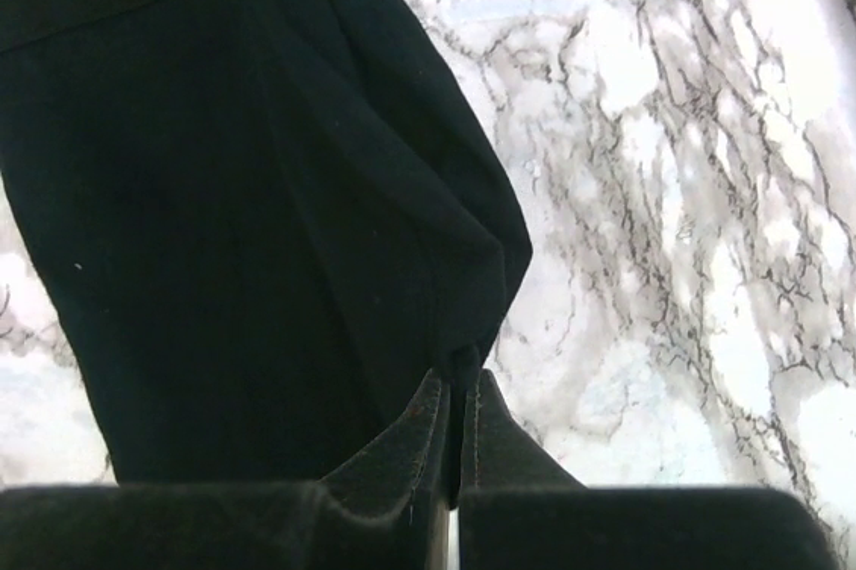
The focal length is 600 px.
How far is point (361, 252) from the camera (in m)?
0.172
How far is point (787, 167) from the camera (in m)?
0.253
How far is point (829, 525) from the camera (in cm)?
25.9
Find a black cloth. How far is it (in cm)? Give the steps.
Position in the image: (267, 211)
Edges: (12, 209), (518, 209)
Apparent size = 518 − 12 = 506 px
True size ≈ 16.4 cm
Distance from the camera = focal length × true size / apparent size = 600 × 16.4 / 506 = 19.4 cm
